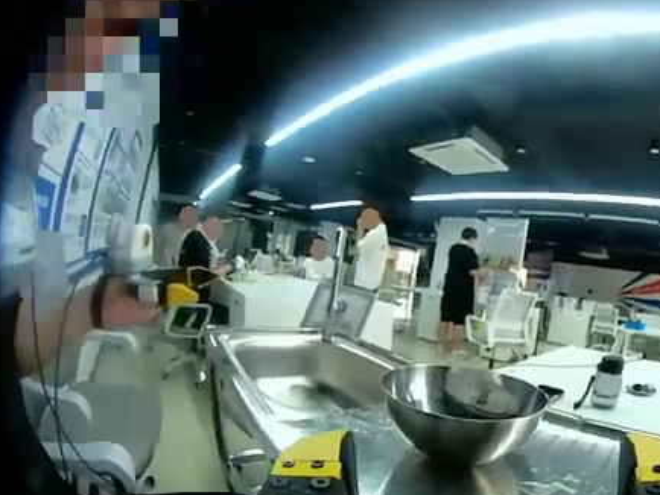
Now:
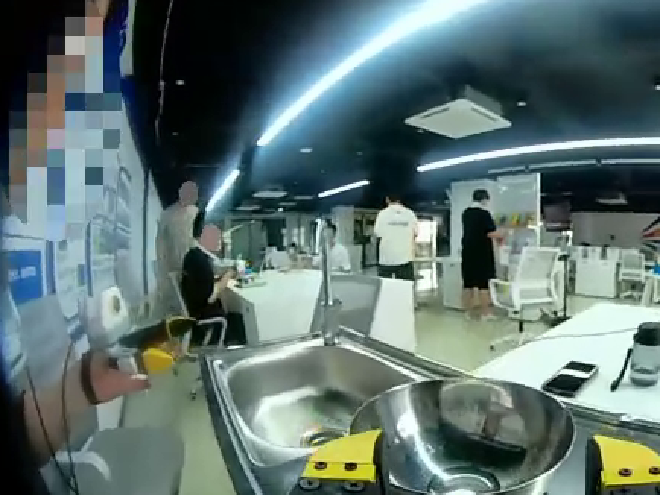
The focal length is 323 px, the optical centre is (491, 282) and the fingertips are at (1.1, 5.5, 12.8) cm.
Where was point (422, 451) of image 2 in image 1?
[427, 410]
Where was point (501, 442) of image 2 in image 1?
[490, 412]
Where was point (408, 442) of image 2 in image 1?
[417, 403]
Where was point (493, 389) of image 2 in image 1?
[489, 374]
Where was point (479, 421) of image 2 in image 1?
[474, 396]
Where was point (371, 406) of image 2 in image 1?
[387, 376]
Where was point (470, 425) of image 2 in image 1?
[467, 398]
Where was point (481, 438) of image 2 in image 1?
[474, 408]
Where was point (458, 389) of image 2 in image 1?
[461, 372]
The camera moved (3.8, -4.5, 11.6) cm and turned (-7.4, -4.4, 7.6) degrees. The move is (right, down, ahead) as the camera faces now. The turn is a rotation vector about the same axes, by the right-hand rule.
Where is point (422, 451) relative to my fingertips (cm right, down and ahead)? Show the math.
In image 1: (427, 410)
Lens distortion: too large to triangulate
Depth by eye ≈ 29.2 cm
Right of the camera ≈ -7.2 cm
Down from the camera ≈ 17.4 cm
From the fingertips = (right, down, depth) − fingertips = (-7.2, 17.4, 29.2) − (1.1, 5.5, 12.8) = (-8.3, 11.9, 16.4) cm
Would the fingertips close on that exact spot? no
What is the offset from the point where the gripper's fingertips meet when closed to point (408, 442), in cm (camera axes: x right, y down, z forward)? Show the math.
In image 1: (417, 403)
Lens distortion: too large to triangulate
Depth by eye ≈ 29.1 cm
Right of the camera ≈ -8.5 cm
Down from the camera ≈ 16.4 cm
From the fingertips = (right, down, depth) − fingertips = (-8.5, 16.4, 29.1) − (1.1, 5.5, 12.8) = (-9.6, 10.9, 16.3) cm
Would the fingertips close on that exact spot? no
